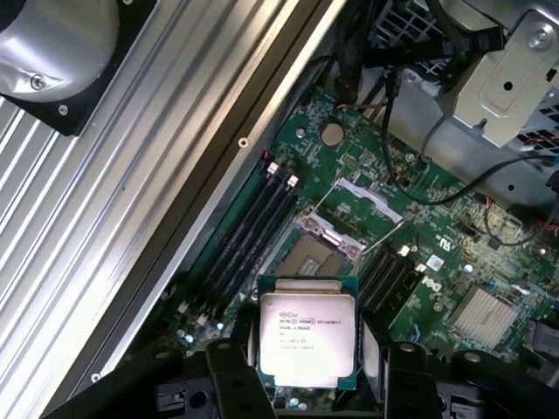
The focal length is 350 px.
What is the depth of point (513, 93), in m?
0.22
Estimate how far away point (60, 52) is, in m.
0.29
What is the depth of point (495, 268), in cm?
31.6
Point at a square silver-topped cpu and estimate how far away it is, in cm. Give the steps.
Pixel: (307, 329)
Endpoints: (306, 386), (308, 293)
Span in the image = √((308 - 306)² + (386 - 293)²) = 93 px
Real span ≈ 3.8 cm
Distance from the camera = focal length × real span / span in the image = 350 × 3.8 / 93 = 14.3 cm
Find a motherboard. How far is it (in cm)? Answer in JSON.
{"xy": [414, 246], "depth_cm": 31.2}
